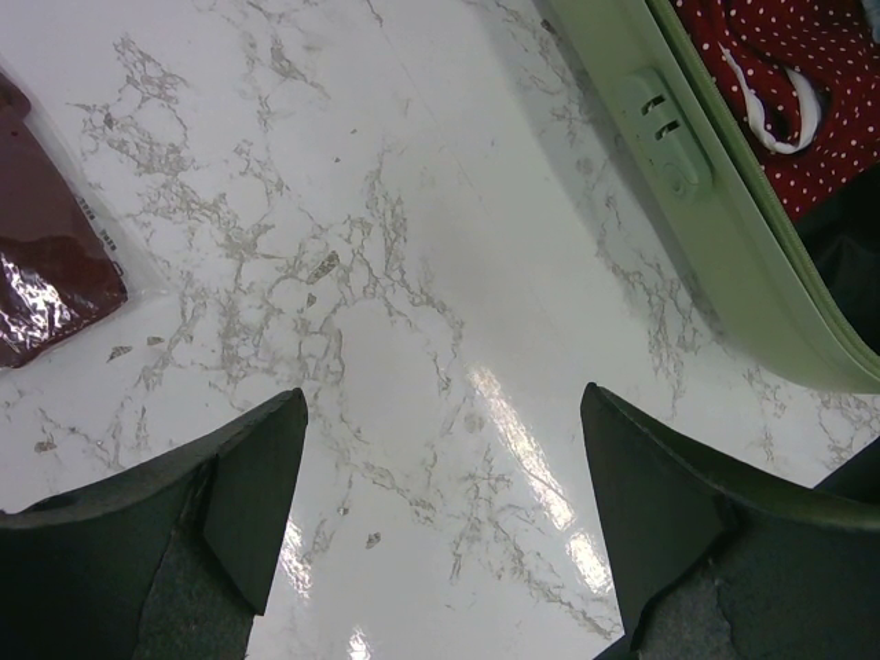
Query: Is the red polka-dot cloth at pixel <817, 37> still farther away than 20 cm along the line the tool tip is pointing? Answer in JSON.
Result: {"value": true}
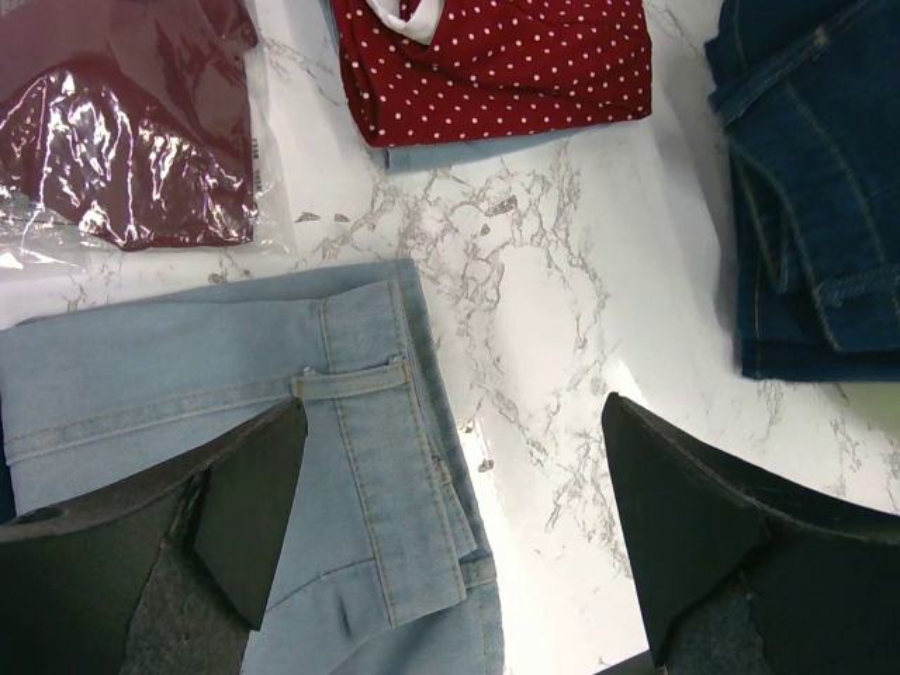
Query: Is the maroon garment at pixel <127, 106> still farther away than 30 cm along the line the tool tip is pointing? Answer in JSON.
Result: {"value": false}
